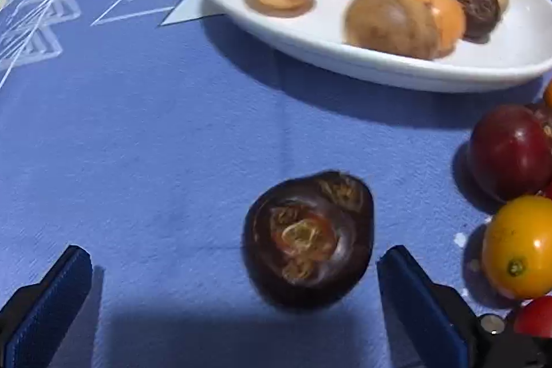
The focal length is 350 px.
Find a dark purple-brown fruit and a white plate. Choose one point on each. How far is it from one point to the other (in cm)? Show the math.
Dark purple-brown fruit: at (308, 230), depth ≈ 10.2 cm
White plate: at (527, 44), depth ≈ 16.1 cm
Gap in the image plane ≈ 19.1 cm
Depth gap = 16.1 − 10.2 = 5.9 cm
Distance = √(gap in the image plane² + depth gap²) = √(19.1² + 5.9²) = 20.0 cm
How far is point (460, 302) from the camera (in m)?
0.071
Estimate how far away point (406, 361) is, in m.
0.091
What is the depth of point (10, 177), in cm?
15.8
